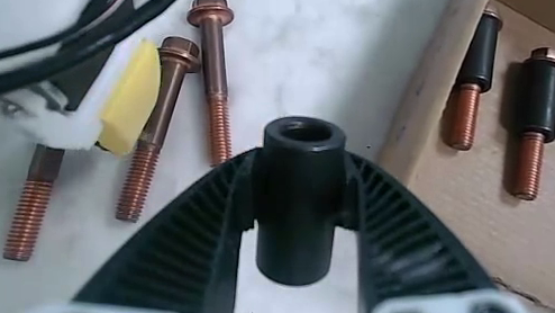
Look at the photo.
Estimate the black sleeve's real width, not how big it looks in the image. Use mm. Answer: 22
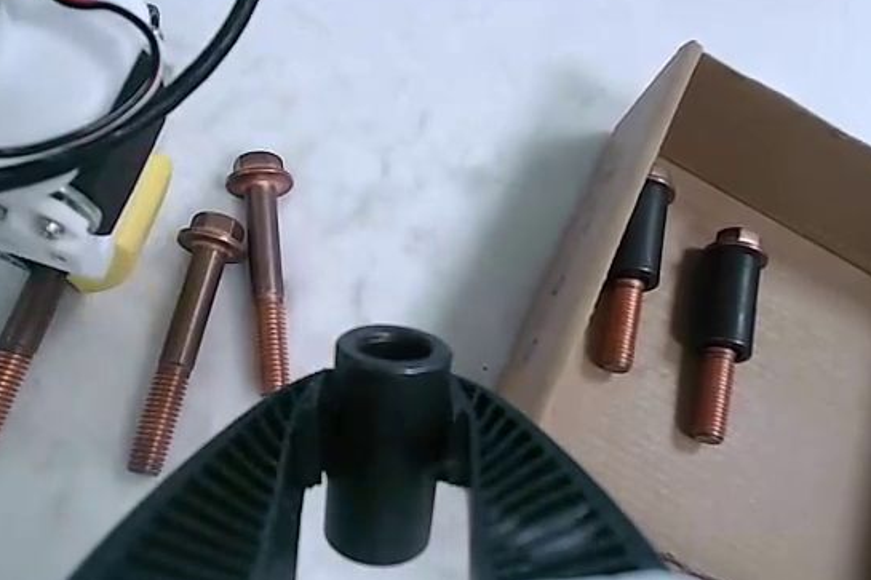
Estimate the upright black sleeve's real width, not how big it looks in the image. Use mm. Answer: 22
